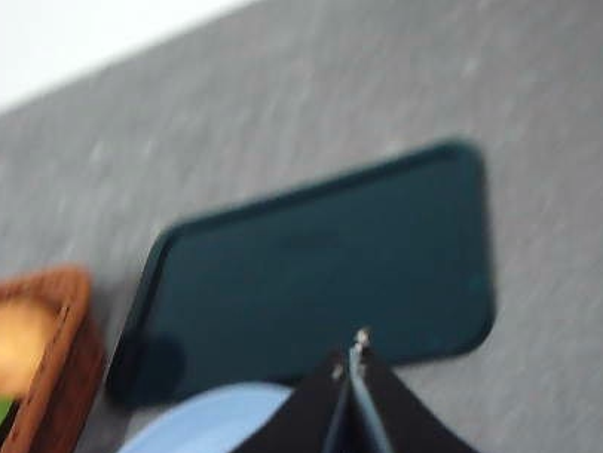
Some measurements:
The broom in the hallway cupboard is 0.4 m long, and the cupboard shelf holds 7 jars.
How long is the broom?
0.4 m
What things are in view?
Dark tray, light blue dish, brown basket, gripper
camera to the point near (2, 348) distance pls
around 44.0 cm
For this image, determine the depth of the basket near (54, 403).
around 42.0 cm
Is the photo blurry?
Yes, it's blurry.
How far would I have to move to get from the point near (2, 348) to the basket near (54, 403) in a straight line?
around 5.3 cm
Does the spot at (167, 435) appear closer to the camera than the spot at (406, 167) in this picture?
yes
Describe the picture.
A blurry view past a dark gripper shows an empty dark teal tray on a grey surface, with a light blue round dish and a brown basket partly in view.
